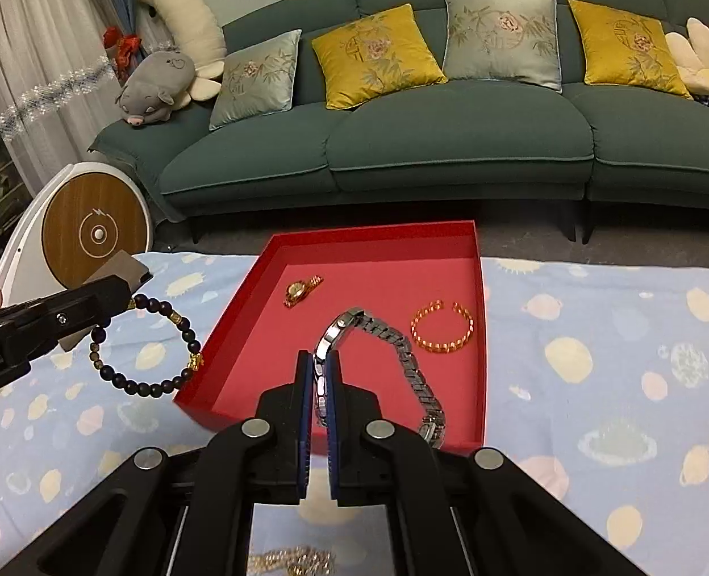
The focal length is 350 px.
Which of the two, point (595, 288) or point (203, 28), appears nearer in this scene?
point (595, 288)

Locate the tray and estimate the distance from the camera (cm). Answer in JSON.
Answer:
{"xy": [226, 343], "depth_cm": 32.3}

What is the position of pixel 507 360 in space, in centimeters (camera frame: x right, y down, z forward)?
(13.0, 6.2, 27.2)

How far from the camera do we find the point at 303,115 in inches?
40.59

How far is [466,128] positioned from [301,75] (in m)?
0.787

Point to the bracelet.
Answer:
[141,346]

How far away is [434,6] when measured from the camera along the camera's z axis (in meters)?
0.992

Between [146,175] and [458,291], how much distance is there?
1251 mm

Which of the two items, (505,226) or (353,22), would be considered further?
(353,22)

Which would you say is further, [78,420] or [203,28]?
[203,28]

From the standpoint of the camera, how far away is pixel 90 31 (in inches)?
36.08

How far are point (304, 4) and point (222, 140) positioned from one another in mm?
755

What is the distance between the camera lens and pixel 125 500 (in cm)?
5.1

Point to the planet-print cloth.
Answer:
[630, 383]

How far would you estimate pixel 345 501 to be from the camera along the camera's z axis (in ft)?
0.229

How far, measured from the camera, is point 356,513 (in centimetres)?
20.7

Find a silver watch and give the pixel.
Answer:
(416, 378)

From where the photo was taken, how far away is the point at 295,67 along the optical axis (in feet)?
3.819

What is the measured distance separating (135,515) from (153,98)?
1.388m

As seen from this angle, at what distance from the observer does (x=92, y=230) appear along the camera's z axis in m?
0.929

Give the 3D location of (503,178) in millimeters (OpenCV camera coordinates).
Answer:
(362, -255, 758)
